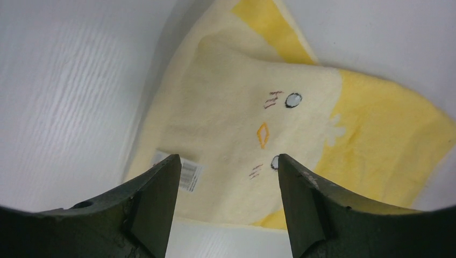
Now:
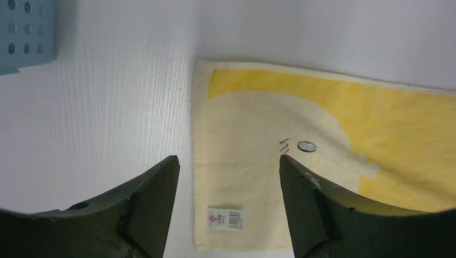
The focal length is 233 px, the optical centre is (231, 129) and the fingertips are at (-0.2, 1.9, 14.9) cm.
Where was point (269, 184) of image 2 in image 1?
[238, 136]
